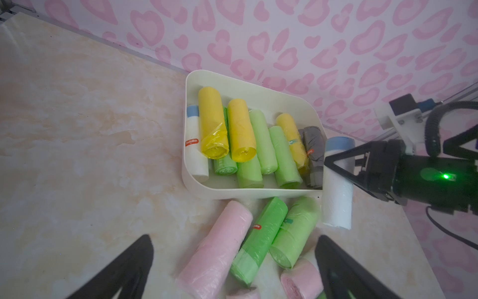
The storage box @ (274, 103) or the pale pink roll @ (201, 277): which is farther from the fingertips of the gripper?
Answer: storage box
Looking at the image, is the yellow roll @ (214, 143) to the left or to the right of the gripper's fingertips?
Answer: left
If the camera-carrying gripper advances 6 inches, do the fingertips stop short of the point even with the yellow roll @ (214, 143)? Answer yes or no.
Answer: yes
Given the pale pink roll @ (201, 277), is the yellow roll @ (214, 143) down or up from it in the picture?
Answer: up
